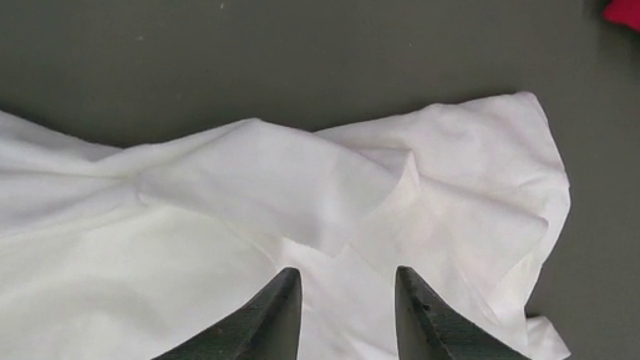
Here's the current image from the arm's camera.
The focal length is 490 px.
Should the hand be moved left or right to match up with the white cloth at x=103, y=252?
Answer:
left
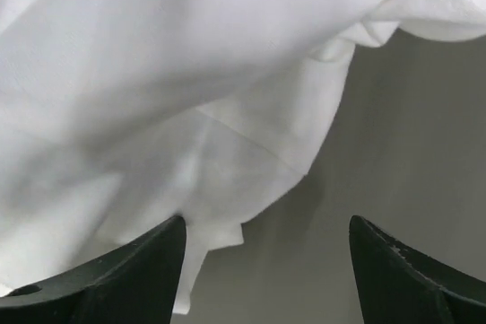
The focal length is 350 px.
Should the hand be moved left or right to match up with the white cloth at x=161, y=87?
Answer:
left
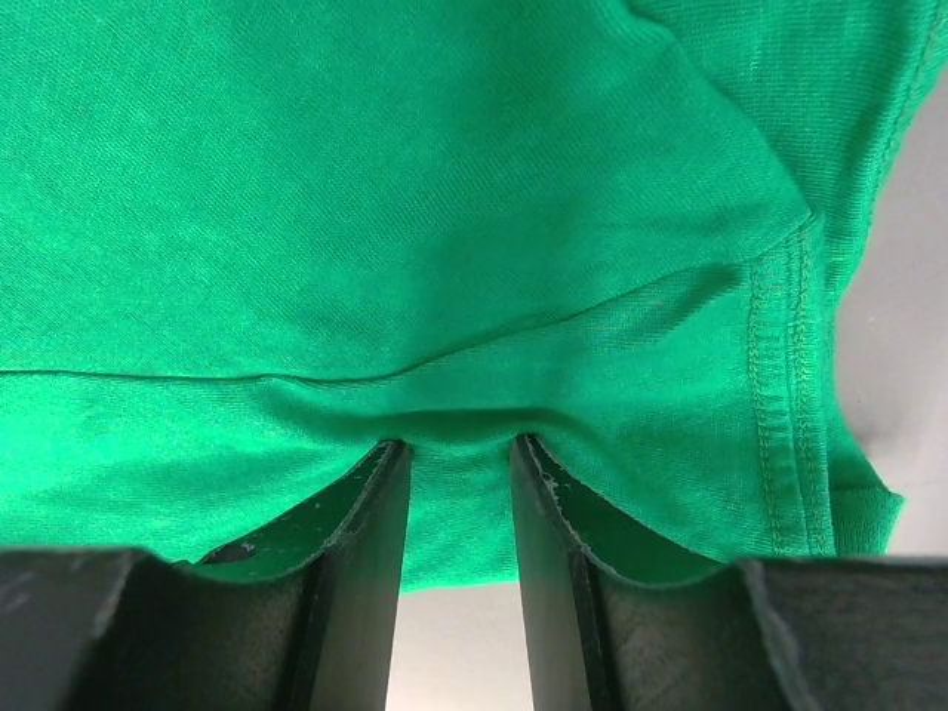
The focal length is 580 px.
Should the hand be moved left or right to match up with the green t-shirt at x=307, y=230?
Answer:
left
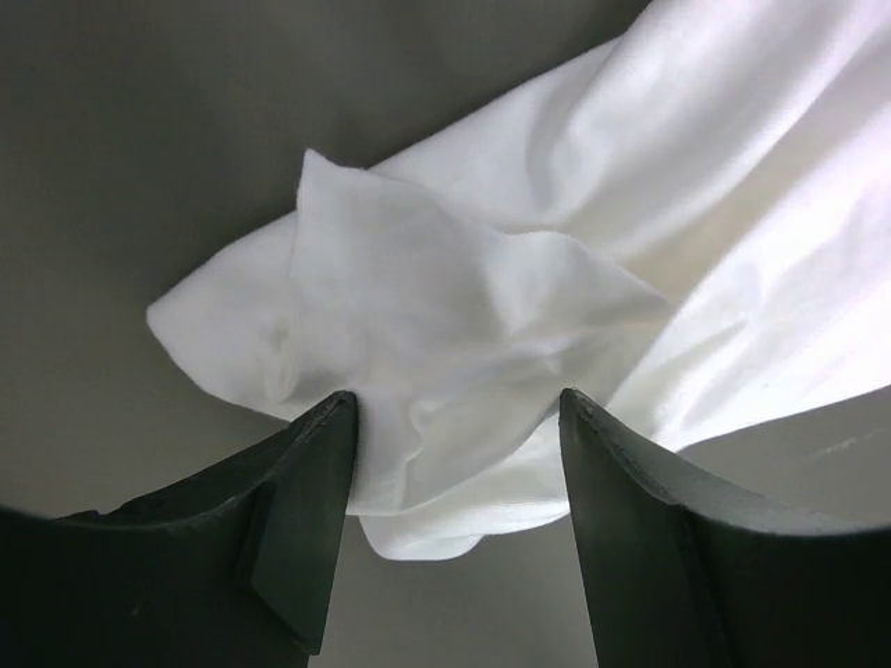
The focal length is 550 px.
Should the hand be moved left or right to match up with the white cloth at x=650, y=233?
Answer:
right
